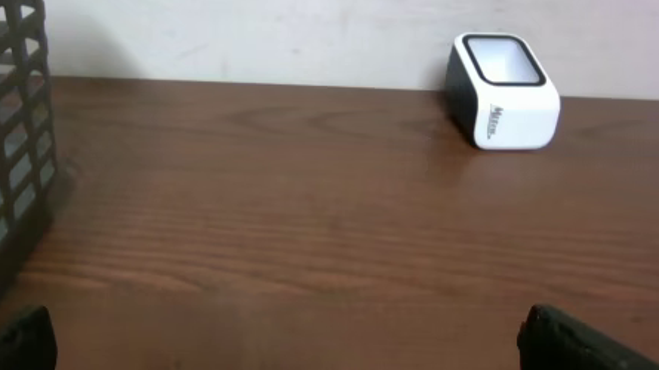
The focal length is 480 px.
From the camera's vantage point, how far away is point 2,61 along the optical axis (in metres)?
0.245

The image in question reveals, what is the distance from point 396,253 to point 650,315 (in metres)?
0.171

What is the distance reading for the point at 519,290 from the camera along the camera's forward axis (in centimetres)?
35.1

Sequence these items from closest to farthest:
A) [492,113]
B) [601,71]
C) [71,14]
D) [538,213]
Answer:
[538,213] < [492,113] < [71,14] < [601,71]

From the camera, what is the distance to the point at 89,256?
33.0 centimetres

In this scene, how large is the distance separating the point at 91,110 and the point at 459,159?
39.7cm

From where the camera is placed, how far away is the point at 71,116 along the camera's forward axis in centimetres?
49.2

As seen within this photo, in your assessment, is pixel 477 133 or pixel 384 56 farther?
pixel 384 56

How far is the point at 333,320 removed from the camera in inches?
12.27

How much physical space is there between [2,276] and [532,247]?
14.86 inches

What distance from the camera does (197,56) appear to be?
0.581 meters

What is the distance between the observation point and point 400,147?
19.71 inches

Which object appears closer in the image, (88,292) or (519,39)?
(88,292)

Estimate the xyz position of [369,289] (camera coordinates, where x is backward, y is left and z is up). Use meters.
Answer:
(-0.337, -0.026, -0.071)

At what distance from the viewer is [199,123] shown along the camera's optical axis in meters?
0.503

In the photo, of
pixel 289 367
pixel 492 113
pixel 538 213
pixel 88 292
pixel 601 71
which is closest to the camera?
pixel 289 367

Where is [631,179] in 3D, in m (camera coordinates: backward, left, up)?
(-0.493, -0.291, 0.006)

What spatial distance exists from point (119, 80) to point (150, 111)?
0.327 feet

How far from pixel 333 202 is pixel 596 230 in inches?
8.54

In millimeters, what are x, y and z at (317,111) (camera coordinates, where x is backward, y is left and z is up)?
(-552, 15, 84)

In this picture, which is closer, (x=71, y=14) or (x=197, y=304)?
(x=197, y=304)

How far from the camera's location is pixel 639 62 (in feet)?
2.121

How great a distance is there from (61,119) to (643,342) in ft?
1.756
